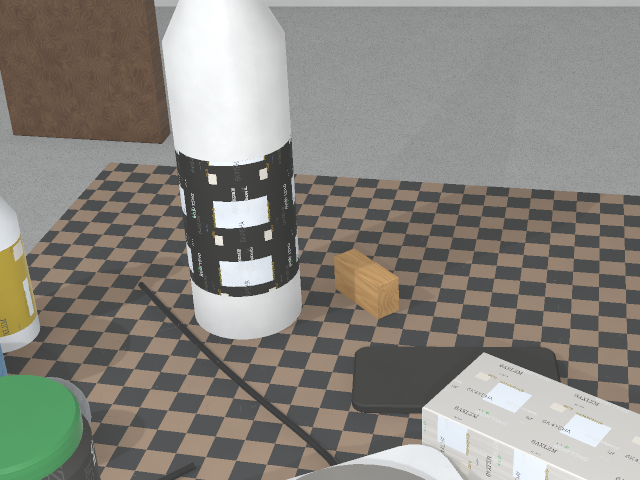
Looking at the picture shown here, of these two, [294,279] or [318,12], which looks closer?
[294,279]

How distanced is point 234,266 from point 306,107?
98.70 inches

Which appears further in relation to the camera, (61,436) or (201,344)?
(201,344)

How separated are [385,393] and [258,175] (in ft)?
0.596

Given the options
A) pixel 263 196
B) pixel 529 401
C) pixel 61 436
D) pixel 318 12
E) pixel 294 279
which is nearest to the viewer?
pixel 61 436

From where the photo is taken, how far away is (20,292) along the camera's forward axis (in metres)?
0.838

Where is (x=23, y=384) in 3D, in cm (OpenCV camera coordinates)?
(-16.2, 7.9, 59.0)

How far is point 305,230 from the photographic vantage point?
0.998 m

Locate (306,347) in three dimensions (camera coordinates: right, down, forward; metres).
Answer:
(-0.010, 0.083, 0.838)

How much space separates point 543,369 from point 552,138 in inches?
91.15

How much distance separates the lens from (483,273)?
92.0cm

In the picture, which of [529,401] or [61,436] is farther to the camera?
[529,401]

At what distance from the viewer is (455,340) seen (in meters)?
0.837

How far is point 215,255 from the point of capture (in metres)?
0.817

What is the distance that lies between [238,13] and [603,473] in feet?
1.252

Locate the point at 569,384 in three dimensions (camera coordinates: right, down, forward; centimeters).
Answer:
(18.1, 10.5, 78.4)

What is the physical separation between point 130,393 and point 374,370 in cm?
18.1

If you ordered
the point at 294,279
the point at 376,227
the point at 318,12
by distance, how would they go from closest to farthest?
the point at 294,279 < the point at 376,227 < the point at 318,12

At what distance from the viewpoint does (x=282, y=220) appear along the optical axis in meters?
0.817

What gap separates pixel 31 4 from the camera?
9.745 feet

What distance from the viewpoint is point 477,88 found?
11.020ft

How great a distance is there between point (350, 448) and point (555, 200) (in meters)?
0.400

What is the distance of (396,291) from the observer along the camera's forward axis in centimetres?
86.6
